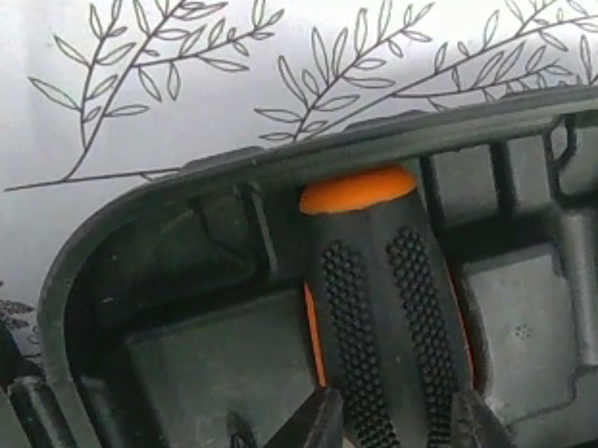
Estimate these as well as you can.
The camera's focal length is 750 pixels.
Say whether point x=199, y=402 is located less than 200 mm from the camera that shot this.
Yes.
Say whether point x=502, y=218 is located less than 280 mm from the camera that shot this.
Yes.
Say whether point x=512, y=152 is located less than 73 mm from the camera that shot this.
No.
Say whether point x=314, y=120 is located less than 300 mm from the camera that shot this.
Yes.
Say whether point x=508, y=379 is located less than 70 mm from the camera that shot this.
No.
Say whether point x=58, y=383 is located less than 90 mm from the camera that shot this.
No.
